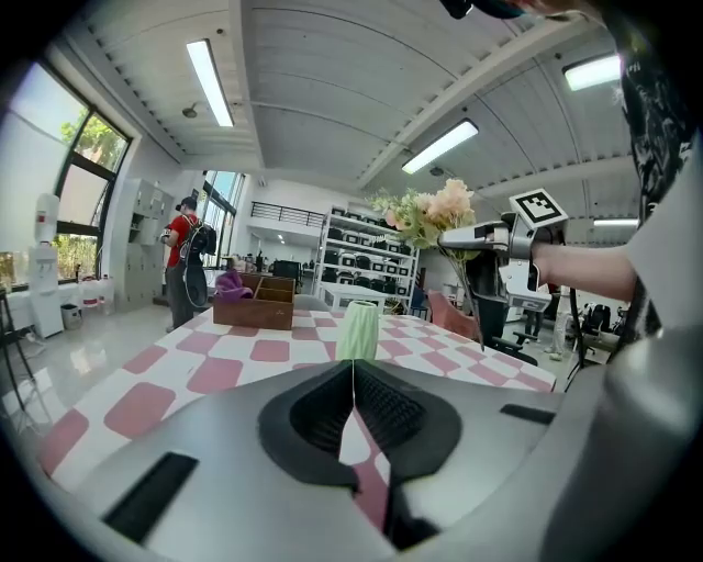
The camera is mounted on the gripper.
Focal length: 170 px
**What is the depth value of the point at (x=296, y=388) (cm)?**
Looks like 6.9 cm.

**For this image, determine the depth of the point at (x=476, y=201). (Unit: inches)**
109.5 in from the camera.

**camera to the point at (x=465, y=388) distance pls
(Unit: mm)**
63 mm, roughly.

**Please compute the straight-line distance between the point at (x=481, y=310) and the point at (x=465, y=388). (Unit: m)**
Straight line: 1.512 m.

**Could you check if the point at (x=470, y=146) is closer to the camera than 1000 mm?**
nope

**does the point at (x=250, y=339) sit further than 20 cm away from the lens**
yep

